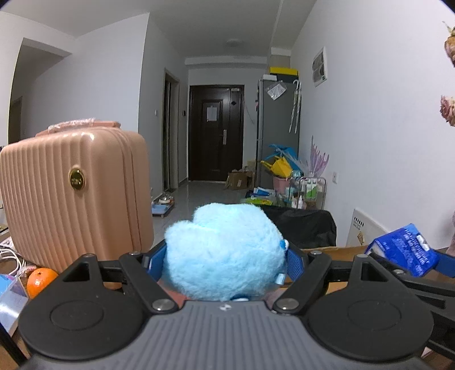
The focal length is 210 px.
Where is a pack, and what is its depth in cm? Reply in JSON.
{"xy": [403, 247], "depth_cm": 12.8}
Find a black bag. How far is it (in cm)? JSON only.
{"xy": [301, 227], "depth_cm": 98.1}
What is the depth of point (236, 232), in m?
0.129
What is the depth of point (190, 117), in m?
4.458
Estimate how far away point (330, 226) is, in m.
0.940
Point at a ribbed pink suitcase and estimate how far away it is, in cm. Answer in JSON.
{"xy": [76, 193], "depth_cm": 21.8}
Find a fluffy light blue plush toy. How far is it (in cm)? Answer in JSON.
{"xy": [224, 250], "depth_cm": 11.5}
